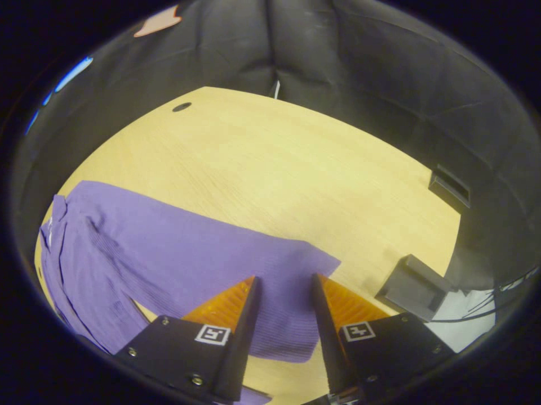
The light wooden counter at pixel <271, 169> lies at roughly 8.3 inches from the camera.
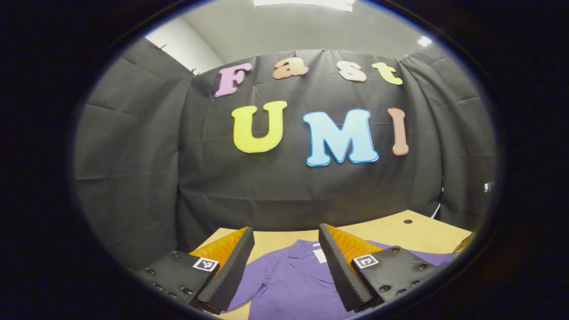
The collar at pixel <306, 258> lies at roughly 17.4 inches from the camera.
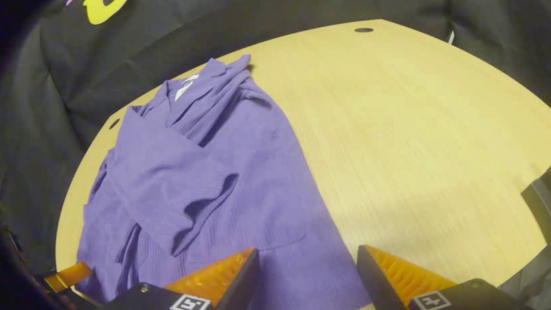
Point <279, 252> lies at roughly 6.0 inches from the camera.
